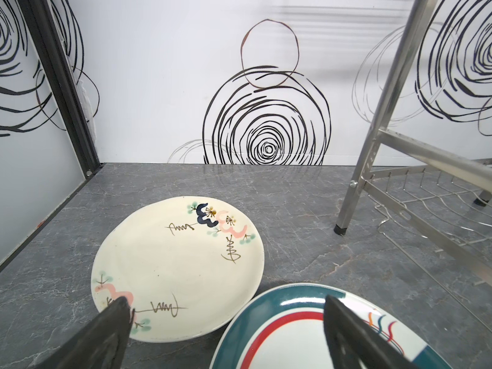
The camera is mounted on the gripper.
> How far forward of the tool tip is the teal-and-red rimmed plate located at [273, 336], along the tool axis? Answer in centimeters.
5.1
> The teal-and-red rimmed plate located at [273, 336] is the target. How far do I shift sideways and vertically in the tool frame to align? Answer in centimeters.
4.4 to the right, 11.3 down
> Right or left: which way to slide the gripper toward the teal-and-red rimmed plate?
right
